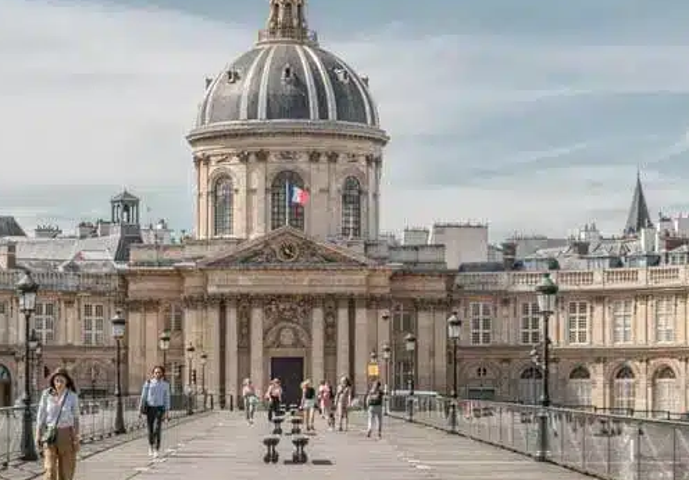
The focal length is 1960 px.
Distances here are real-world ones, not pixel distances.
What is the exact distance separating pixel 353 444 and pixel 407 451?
518 cm

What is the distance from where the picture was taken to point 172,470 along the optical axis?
3567 cm

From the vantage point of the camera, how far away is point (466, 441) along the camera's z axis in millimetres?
51486

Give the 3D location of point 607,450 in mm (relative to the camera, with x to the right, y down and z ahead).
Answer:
(4253, 3403, 31739)

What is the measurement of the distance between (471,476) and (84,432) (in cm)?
1525

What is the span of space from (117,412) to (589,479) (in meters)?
25.3

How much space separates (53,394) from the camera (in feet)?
81.1

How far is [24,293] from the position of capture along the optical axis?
41.3 metres

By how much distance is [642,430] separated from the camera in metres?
28.5

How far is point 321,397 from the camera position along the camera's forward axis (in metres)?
76.2

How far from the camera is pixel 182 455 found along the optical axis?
42470 millimetres

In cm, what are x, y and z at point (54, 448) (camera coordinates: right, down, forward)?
(-363, 262, 2439)

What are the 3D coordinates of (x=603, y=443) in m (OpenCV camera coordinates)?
(4.23, 3.33, 32.08)

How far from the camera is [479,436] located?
5197cm

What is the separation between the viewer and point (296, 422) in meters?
45.1
